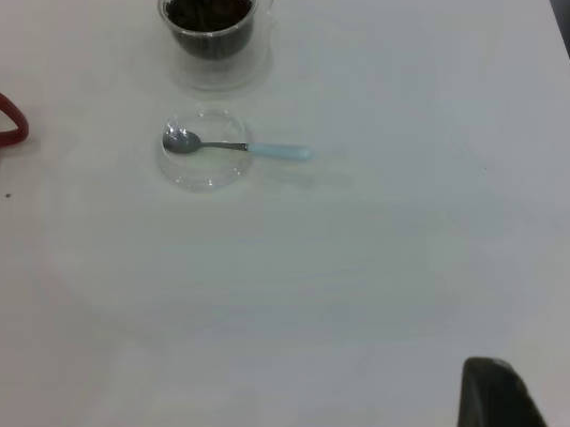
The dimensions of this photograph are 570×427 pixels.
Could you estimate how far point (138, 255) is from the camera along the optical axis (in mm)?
531

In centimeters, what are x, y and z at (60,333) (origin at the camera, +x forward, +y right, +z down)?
(49.8, -17.0, 9.1)

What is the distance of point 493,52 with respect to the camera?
0.633m

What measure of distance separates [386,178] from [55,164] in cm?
29.2

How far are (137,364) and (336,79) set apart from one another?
320 millimetres

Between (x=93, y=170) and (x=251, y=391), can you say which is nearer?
(x=251, y=391)

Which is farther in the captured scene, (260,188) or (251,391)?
(260,188)

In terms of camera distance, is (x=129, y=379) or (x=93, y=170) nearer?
(x=129, y=379)

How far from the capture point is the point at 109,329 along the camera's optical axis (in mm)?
498

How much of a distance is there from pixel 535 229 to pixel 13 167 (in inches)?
17.65

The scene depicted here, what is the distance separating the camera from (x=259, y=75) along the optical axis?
0.631 metres

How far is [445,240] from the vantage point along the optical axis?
0.526 metres

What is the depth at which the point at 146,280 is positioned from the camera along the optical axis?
20.41 inches

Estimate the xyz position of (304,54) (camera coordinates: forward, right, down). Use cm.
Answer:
(64.3, 1.9, -15.7)

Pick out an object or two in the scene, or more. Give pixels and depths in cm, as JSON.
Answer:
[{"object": "spoon", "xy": [240, 148], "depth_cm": 58.3}]

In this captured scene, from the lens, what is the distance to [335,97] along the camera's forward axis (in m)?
0.612

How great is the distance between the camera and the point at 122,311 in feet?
1.657

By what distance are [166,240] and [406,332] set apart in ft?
0.677
